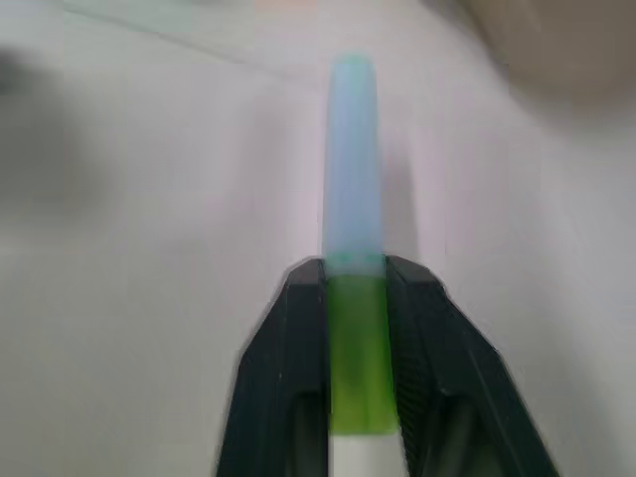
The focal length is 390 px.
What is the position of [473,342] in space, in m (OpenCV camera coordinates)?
(0.027, 0.017, 0.065)

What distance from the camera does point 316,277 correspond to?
8.3 cm

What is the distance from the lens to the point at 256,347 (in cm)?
6.6

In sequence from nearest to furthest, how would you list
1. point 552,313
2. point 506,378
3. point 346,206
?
point 506,378
point 346,206
point 552,313

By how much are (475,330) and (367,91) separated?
0.077 m

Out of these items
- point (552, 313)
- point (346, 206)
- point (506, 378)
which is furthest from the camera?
point (552, 313)

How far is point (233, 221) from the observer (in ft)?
0.546

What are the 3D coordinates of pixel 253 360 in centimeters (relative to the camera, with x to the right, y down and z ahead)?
(-1.0, 2.0, 6.4)

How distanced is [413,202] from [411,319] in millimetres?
121

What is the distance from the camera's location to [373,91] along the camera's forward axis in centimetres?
11.8

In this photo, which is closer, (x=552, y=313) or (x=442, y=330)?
(x=442, y=330)

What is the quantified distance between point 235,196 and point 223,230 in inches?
0.76

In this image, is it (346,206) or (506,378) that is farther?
(346,206)

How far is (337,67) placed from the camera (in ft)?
0.394

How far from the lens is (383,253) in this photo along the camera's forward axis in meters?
0.092

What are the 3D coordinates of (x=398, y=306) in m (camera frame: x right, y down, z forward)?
(0.017, 0.013, 0.076)

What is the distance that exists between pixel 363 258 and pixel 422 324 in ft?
0.083

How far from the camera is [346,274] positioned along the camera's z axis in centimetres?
8.8

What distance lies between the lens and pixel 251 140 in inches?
7.67

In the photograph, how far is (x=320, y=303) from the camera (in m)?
0.074

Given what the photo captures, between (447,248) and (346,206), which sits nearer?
(346,206)

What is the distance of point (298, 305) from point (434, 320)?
0.081ft
